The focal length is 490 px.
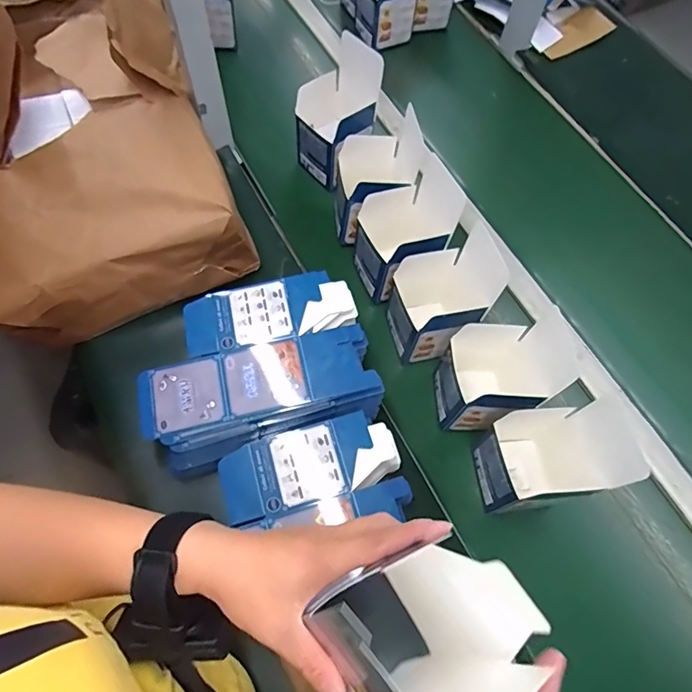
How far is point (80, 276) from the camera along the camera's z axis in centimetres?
55.9

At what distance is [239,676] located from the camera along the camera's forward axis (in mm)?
390

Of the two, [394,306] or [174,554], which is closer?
[174,554]

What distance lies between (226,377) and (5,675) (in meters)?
0.368

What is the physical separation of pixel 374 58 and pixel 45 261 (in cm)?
46.8

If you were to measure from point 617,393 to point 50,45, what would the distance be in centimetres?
89.8

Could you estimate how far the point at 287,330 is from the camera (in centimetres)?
56.2

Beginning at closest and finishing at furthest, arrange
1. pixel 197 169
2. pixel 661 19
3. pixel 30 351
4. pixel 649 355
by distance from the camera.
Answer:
pixel 197 169
pixel 649 355
pixel 30 351
pixel 661 19

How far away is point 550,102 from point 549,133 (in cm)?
4.7

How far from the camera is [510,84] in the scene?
2.778 feet

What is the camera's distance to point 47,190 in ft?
1.930

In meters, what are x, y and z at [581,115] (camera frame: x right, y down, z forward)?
(0.420, -0.412, 0.874)

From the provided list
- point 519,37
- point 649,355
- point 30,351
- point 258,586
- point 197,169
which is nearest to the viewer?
point 258,586

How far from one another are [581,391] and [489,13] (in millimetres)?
777

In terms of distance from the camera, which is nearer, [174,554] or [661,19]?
[174,554]

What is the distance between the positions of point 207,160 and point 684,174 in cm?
76.5

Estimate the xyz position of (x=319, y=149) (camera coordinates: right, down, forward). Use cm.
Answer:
(-3.8, -28.4, 71.0)

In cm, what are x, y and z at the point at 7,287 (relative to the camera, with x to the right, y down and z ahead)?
(-37.6, -6.5, 54.5)

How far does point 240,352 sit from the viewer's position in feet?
1.829

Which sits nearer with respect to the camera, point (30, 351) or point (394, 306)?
point (394, 306)

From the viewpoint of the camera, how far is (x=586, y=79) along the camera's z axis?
2.912 feet

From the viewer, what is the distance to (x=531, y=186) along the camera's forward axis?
0.865m

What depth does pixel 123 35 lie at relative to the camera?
23.31 inches
